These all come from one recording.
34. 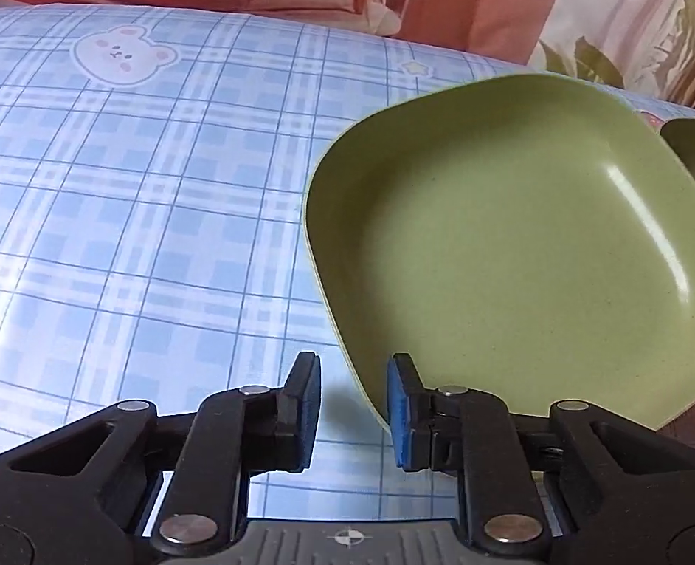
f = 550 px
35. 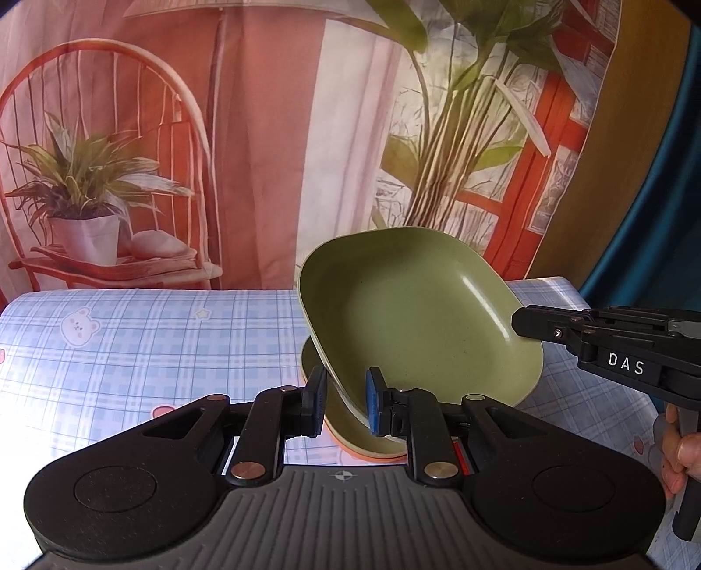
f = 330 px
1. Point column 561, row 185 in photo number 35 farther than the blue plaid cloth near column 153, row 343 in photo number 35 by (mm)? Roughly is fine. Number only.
97
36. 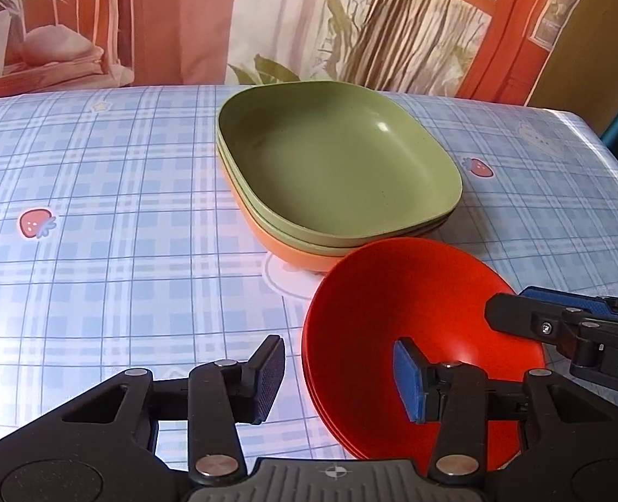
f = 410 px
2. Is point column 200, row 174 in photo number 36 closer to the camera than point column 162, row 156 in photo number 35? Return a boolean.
True
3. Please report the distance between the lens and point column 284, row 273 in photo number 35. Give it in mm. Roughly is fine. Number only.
468
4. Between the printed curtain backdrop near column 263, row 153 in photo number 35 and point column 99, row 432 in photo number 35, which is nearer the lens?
point column 99, row 432 in photo number 35
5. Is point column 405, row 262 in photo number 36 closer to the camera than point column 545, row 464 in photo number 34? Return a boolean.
False
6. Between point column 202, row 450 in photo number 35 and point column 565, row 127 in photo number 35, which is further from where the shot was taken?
point column 565, row 127 in photo number 35
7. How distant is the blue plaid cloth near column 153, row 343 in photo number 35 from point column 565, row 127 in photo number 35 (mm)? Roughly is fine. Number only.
565
